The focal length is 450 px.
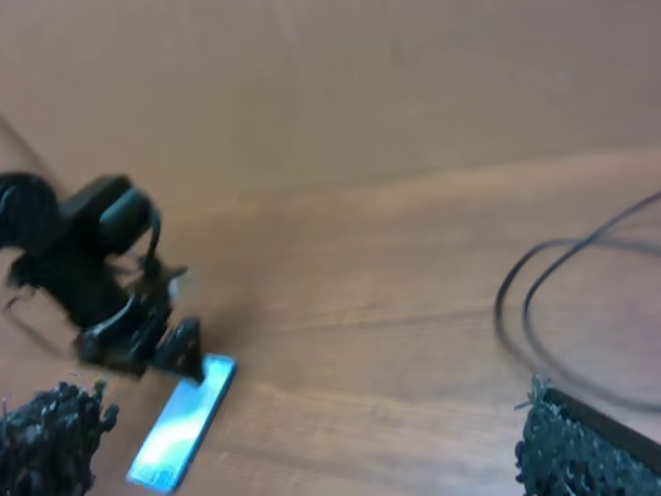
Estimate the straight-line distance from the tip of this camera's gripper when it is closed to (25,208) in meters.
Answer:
0.348

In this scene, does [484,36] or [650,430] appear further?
[484,36]

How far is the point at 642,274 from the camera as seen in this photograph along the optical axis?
0.445 metres

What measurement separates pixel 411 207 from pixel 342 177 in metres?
0.163

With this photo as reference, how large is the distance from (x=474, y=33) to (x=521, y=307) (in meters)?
0.327

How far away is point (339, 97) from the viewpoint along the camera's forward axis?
2.137 ft

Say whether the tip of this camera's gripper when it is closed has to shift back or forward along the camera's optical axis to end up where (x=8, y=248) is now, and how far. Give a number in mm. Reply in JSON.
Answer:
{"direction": "forward", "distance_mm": 244}

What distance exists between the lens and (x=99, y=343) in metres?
0.419

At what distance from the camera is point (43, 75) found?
2.536 feet

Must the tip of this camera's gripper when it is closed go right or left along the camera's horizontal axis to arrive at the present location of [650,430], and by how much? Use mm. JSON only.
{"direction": "right", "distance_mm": 256}

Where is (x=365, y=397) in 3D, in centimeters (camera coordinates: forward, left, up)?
(46.9, -3.6, -15.6)

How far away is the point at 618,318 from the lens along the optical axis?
425mm

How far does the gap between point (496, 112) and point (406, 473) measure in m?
0.461

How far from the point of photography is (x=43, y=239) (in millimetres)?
354

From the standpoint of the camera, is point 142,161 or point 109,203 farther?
point 142,161

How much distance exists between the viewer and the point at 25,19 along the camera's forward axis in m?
0.696

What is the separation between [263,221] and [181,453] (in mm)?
385

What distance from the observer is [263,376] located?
1.762ft

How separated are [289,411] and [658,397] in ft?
1.116

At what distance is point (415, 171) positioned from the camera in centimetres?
69.2

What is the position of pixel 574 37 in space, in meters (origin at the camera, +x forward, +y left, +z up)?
(0.513, -0.278, 0.239)

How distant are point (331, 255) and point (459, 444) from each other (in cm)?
30.7

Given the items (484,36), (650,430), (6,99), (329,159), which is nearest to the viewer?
(650,430)

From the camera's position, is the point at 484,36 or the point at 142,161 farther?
the point at 142,161

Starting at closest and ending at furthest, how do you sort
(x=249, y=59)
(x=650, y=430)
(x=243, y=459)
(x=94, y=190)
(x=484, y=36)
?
(x=650, y=430)
(x=94, y=190)
(x=243, y=459)
(x=484, y=36)
(x=249, y=59)

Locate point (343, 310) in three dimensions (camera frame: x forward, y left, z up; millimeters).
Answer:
(559, -16, -78)

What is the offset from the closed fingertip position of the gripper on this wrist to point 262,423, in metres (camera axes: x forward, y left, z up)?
(0.399, 0.073, -0.160)
